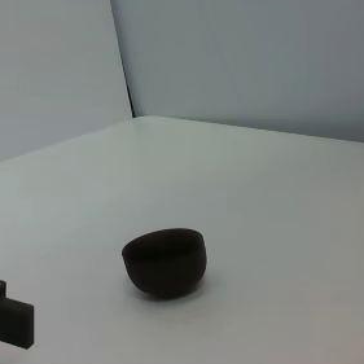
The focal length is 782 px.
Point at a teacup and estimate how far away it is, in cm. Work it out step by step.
Location: (166, 260)
Opposite edges: (128, 274), (205, 255)
Size in the image = √((205 − 128)² + (274 − 255)²) = 79 px
Real size ≈ 4.9 cm
Distance = focal length × real size ÷ size in the image = 782 × 4.9 ÷ 79 = 48.5 cm
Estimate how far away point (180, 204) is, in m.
0.642
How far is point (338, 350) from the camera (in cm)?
38.7
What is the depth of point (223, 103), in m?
0.871
